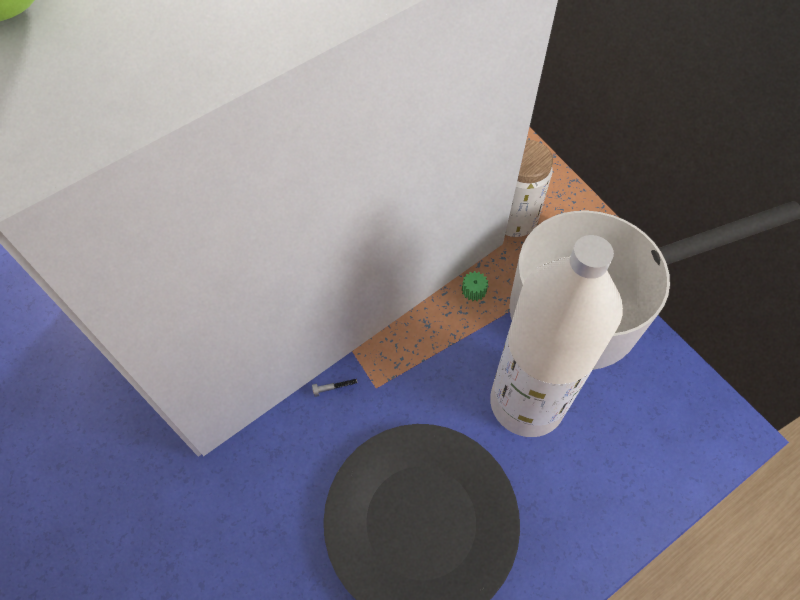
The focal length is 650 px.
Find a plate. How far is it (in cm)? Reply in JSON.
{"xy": [421, 518], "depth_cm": 69.8}
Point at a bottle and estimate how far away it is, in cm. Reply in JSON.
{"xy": [556, 338], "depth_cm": 54.5}
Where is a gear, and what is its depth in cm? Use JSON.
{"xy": [474, 286], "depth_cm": 82.1}
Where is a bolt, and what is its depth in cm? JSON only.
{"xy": [331, 386], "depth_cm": 76.7}
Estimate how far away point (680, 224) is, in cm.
112.5
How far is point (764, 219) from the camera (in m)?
0.752
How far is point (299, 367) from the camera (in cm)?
73.8
